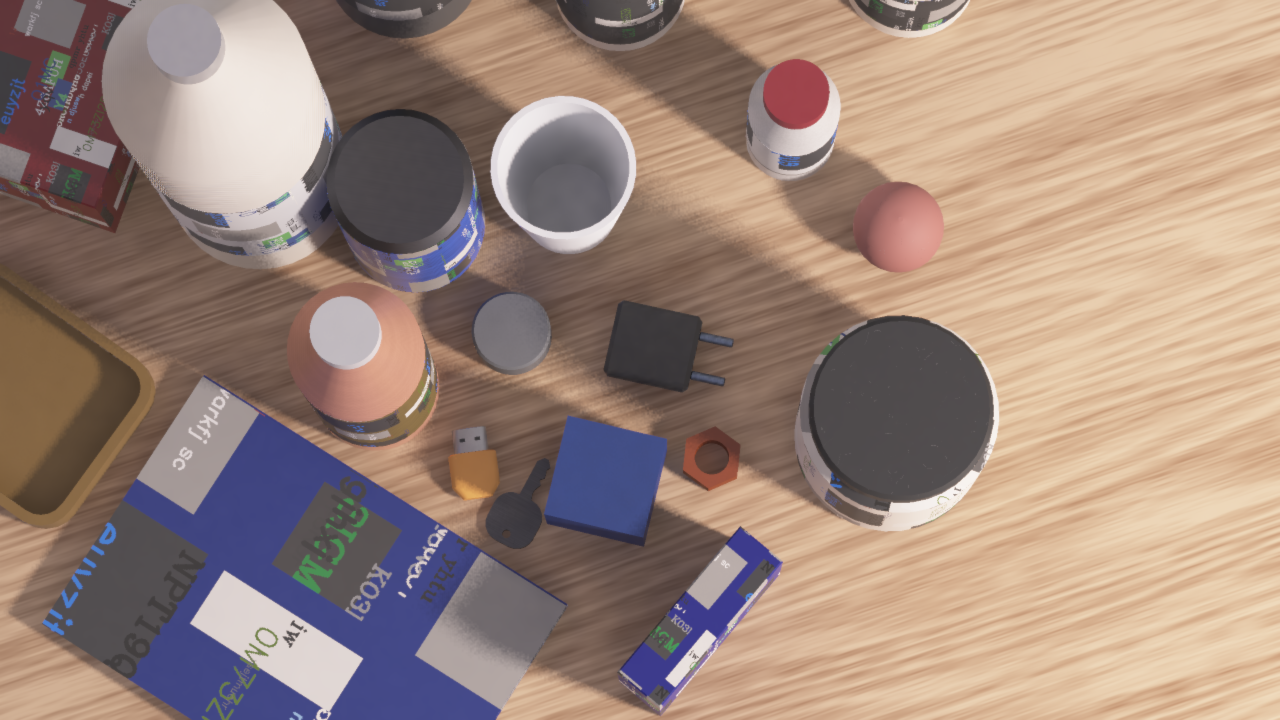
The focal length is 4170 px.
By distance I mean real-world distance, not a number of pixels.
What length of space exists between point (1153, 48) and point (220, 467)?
0.487 m

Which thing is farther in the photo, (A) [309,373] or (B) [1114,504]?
(B) [1114,504]

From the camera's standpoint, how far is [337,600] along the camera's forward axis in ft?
6.393

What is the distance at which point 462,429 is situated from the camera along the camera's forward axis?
77.24 inches

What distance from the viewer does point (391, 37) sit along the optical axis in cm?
199.6

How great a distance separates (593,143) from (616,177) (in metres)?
0.019

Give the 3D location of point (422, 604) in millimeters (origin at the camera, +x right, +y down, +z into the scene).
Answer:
(-102, 114, 1948)

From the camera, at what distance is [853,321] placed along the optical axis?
1976 millimetres

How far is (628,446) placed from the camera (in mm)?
1921

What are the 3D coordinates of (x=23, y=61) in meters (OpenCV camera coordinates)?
(-0.285, -0.138, 1.925)

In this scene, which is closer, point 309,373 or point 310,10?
point 309,373

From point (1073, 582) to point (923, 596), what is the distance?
0.232ft

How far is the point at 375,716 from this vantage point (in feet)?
6.369

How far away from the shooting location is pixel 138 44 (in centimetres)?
172.4

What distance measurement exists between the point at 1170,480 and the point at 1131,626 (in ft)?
0.235

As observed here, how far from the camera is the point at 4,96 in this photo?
1923 millimetres

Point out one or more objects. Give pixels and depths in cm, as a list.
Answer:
- jar [895,422]: 185.5 cm
- book [294,586]: 195.0 cm
